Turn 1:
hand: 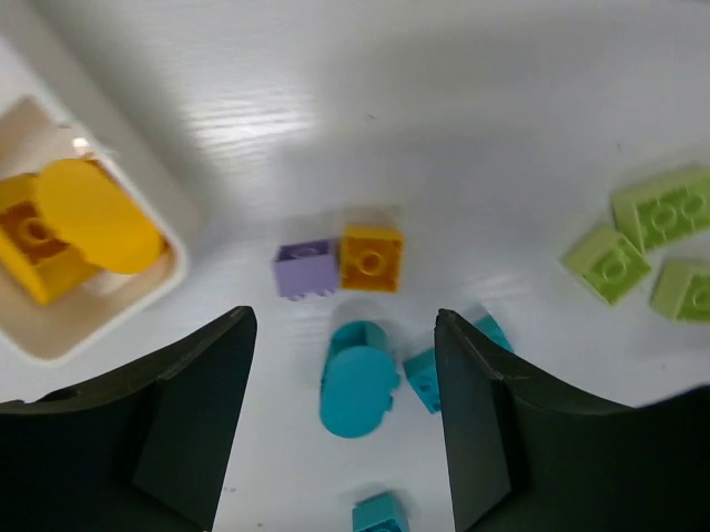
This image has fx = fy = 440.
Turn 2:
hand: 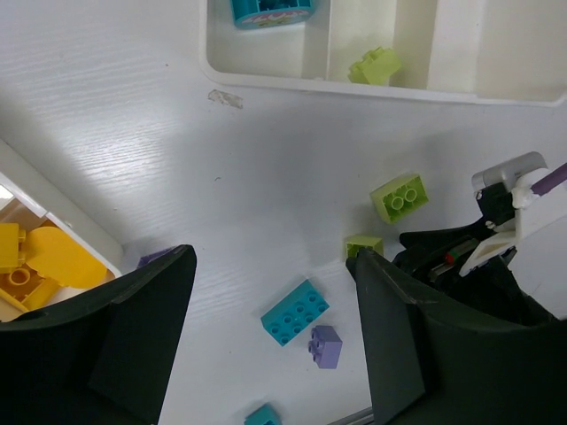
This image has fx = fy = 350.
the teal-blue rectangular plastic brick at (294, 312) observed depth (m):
0.345
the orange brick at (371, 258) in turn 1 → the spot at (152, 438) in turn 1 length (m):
0.164
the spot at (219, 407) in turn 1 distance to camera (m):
0.115
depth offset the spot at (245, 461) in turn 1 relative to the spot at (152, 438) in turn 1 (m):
0.220
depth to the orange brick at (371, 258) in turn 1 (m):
0.233
